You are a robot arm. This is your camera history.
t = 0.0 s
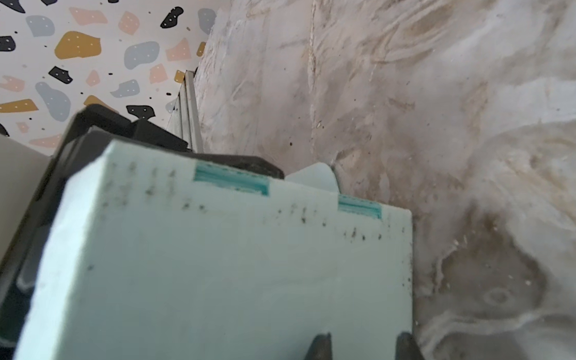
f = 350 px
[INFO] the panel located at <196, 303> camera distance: 8.8cm
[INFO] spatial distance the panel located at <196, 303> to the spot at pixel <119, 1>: 61.0cm
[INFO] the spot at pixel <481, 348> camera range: 10.0cm
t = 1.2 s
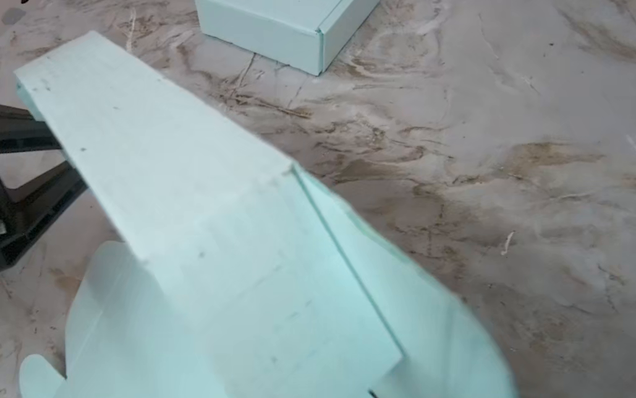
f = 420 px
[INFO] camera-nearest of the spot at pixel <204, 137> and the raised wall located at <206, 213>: the raised wall located at <206, 213>
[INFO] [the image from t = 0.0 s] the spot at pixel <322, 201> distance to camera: 10.9cm
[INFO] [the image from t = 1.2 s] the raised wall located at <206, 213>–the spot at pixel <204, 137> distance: 2.8cm
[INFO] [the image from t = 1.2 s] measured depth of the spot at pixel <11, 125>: 16.2cm
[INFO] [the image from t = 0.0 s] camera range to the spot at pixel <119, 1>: 57.8cm
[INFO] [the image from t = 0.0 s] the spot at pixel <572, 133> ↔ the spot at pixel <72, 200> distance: 13.1cm
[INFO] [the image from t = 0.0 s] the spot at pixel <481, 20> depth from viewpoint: 11.6cm
